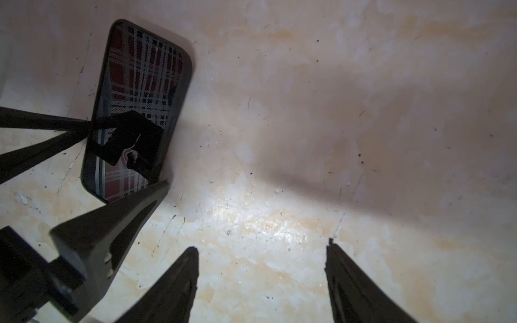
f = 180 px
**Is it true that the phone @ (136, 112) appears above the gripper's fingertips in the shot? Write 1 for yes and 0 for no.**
1

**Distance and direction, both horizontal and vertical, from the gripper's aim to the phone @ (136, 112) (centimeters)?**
Left 10.6 cm; up 5.0 cm

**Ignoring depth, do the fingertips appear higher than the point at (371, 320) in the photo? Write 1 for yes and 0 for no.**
1

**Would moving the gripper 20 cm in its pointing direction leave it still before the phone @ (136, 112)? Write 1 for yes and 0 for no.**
0

